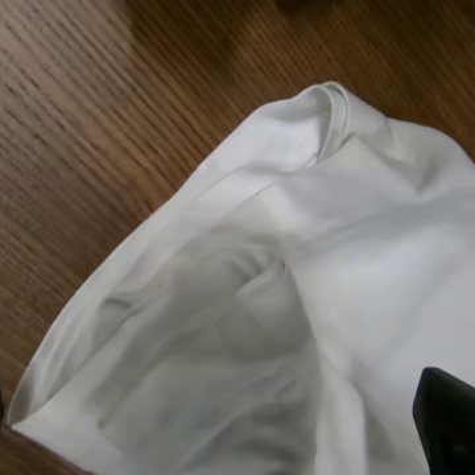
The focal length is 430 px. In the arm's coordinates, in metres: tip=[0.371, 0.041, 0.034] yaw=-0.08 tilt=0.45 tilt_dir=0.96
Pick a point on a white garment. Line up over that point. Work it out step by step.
White garment: at (215, 368)
Going straight down, the gripper lands at: (175, 333)
Error right in the picture ≈ 0.013 m
Error up in the picture ≈ -0.013 m
Picture right, in the arm's axes = (cos(yaw), sin(yaw)) = (cos(-0.08), sin(-0.08)) = (0.997, -0.080)
Picture up, in the arm's axes = (-sin(yaw), cos(yaw)) = (0.080, 0.997)
Move = error right × picture right + error up × picture up = 0.013 × (0.997, -0.080) + (-0.013) × (0.080, 0.997) = (0.012, -0.014) m
Target = tip + move = (0.371, 0.041) + (0.012, -0.014) = (0.383, 0.027) m
Length of the move = √(0.012² + (-0.014)²) = 0.018 m
Already lined up (within 0.02 m)? 0.018 < 0.02, so yes
